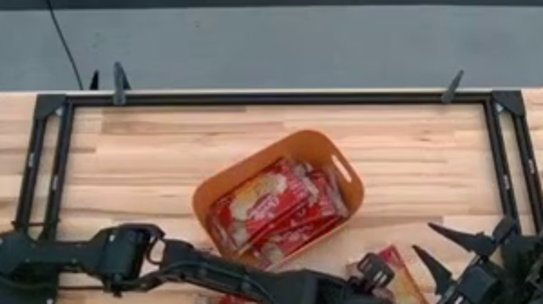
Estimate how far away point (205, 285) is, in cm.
74.3
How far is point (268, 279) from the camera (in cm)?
77.8
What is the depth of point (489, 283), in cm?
72.6
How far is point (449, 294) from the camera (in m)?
0.82
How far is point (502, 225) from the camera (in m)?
0.77
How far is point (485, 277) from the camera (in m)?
0.73
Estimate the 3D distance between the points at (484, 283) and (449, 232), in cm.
10.2
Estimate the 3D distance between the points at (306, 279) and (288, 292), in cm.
3.2
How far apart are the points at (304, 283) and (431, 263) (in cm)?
18.7
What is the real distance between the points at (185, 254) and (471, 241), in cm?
38.7
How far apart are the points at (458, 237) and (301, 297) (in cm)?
23.6
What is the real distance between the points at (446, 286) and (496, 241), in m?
0.10
